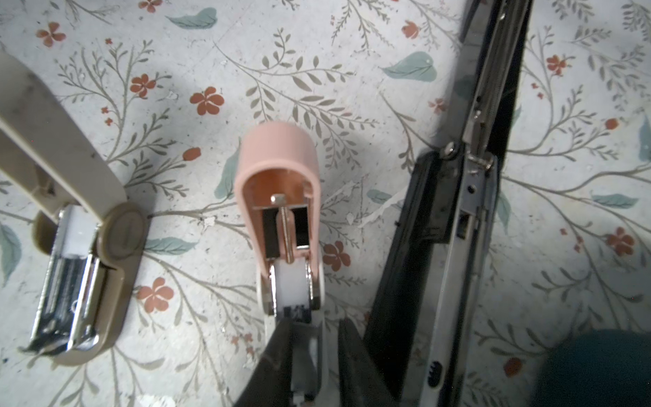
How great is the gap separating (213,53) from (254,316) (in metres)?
0.136

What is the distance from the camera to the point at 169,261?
0.372ft

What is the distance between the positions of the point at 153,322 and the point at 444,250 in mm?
136

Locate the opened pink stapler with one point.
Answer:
[278,156]

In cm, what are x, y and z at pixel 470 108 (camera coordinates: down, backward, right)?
(-4.3, -11.6, 7.0)

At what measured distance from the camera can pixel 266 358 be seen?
0.072 metres

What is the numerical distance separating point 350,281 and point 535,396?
0.105 meters

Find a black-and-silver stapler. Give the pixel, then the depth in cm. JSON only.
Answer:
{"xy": [433, 217], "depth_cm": 11.3}

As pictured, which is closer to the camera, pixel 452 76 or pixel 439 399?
pixel 439 399

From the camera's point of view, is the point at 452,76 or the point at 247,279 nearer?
the point at 247,279

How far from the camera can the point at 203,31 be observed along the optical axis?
0.132 metres

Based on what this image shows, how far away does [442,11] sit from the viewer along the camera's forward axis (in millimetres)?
152

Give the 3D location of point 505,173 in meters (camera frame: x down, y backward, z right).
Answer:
(-0.016, -0.141, 0.104)

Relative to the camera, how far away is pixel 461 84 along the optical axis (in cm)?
14.6

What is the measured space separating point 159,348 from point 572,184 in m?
0.236

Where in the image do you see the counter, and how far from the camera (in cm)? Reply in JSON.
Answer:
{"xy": [356, 46], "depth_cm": 14.2}

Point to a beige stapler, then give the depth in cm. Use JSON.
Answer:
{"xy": [58, 148], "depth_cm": 6.8}

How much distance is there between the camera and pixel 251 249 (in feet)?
0.388

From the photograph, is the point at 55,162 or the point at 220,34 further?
the point at 220,34

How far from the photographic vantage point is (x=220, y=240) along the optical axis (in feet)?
0.385

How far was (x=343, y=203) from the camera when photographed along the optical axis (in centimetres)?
12.7
